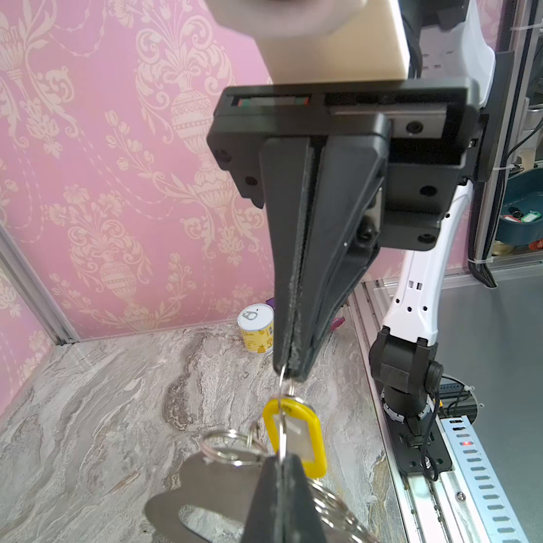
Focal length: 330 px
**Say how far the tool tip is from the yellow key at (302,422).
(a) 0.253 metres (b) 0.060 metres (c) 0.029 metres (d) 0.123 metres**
c

